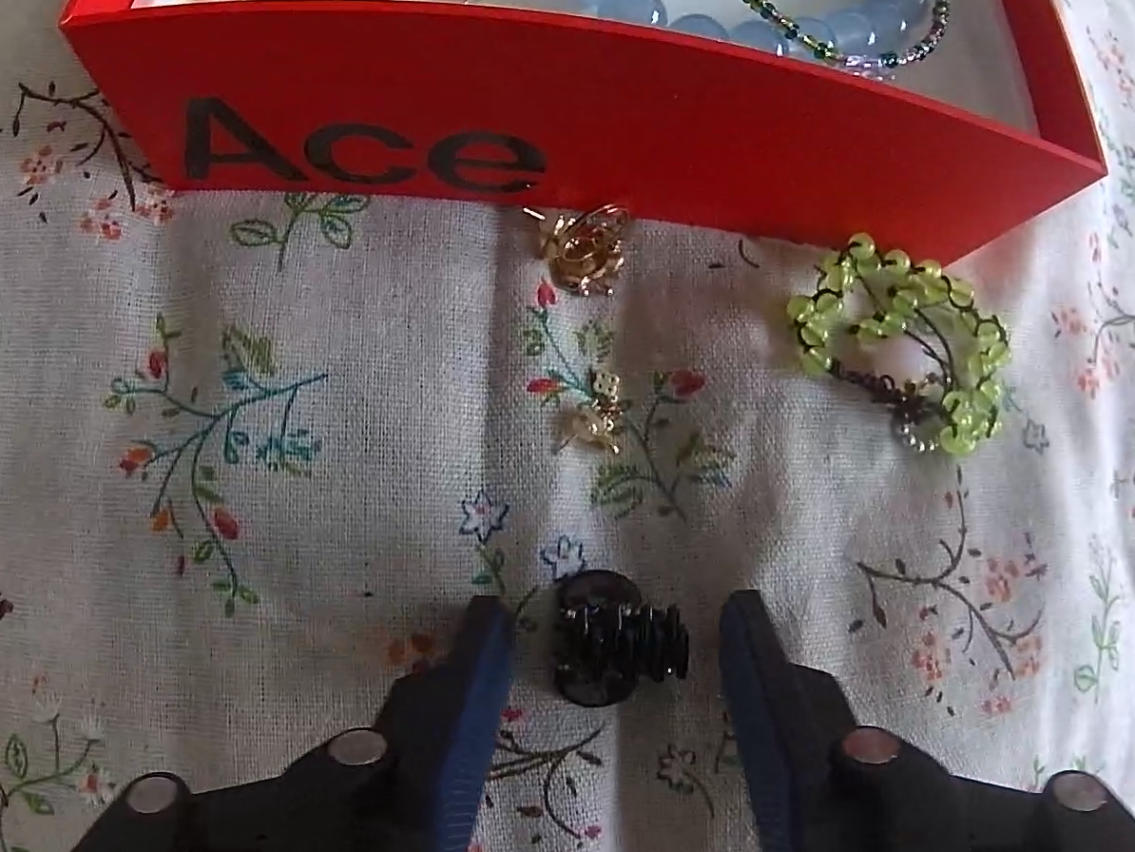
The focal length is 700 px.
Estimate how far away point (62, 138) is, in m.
0.104
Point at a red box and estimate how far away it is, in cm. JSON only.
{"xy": [677, 135], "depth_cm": 10.9}
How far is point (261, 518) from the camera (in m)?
0.112
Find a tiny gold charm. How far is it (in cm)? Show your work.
Location: (582, 246)
Edge pixels: (577, 215), (580, 294)
Span in the image = √((580 - 577)² + (294 - 215)²) = 79 px
Real span ≈ 1.7 cm
Depth = focal length × real span / span in the image = 700 × 1.7 / 79 = 15.1 cm
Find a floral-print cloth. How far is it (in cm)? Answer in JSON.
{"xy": [196, 465], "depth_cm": 11.0}
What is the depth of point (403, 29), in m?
0.081
